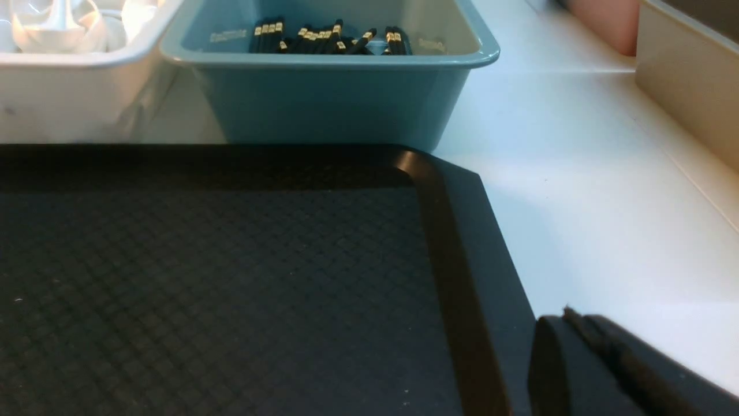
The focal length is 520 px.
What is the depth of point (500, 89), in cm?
50.4
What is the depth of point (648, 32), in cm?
47.2
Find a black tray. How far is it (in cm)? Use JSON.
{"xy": [239, 281], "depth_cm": 30.1}
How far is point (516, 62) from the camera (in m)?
0.554
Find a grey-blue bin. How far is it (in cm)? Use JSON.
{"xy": [288, 99], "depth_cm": 36.0}
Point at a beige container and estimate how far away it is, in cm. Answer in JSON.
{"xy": [686, 54], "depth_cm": 42.4}
